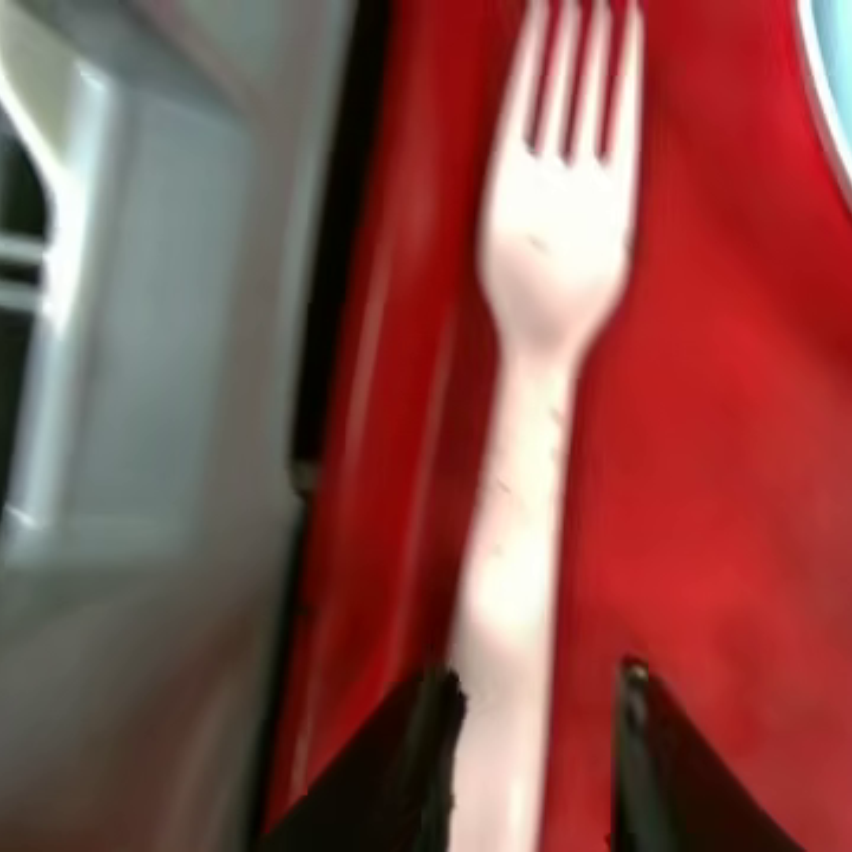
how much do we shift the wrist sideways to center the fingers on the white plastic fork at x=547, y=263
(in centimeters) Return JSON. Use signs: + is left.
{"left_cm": -0.3}
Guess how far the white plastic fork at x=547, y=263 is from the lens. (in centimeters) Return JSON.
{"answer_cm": 13.5}
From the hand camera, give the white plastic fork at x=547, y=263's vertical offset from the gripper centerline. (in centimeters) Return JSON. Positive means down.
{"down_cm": -3.9}
